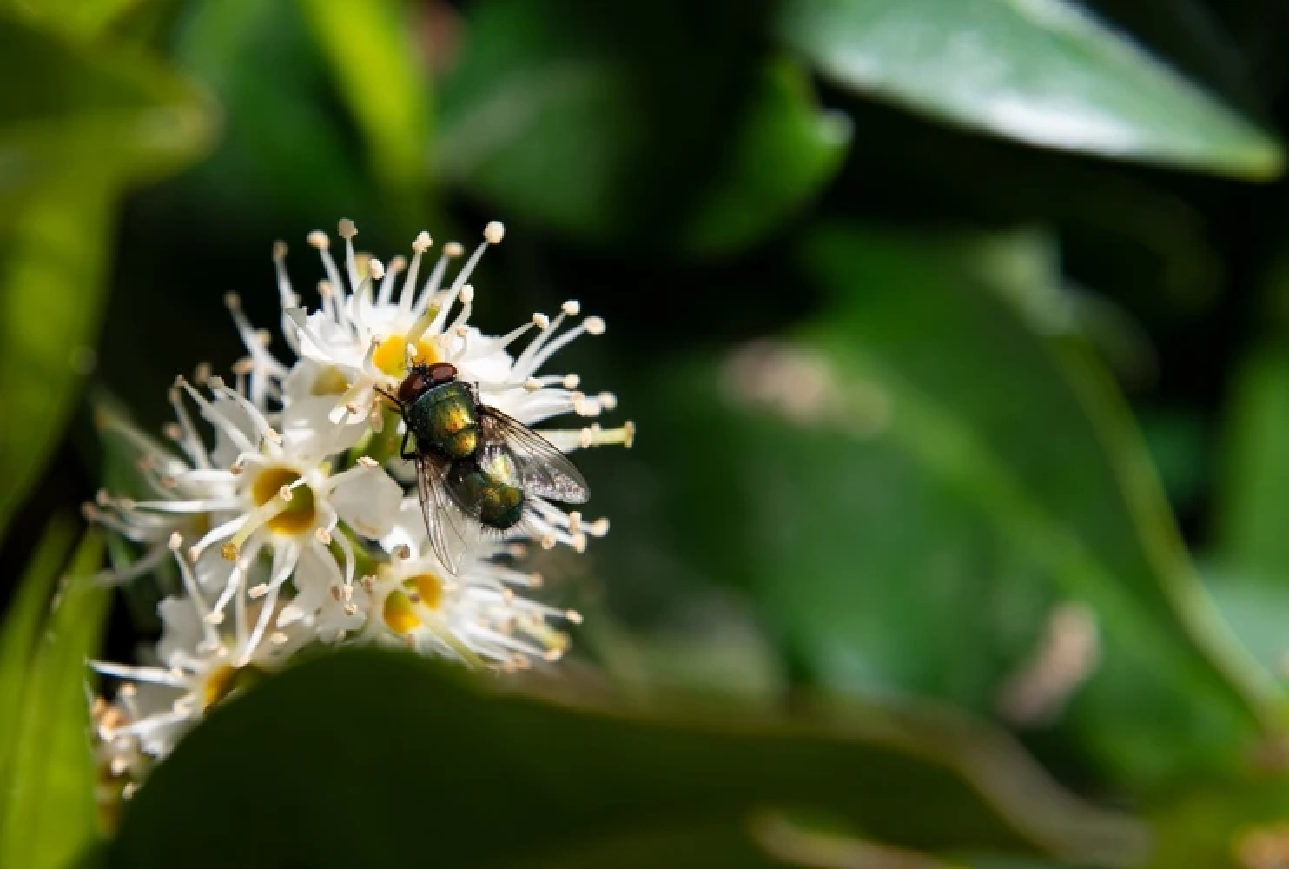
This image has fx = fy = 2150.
what is distance of the spot at pixel 687,25 to the camera
Use cm. -> About 13.0 centimetres
what is distance of the flower cluster to the camera
Use cm. -> About 9.6 centimetres
Which one is more in the foreground, the spot at pixel 659,70 or the green metallic fly? -> The green metallic fly
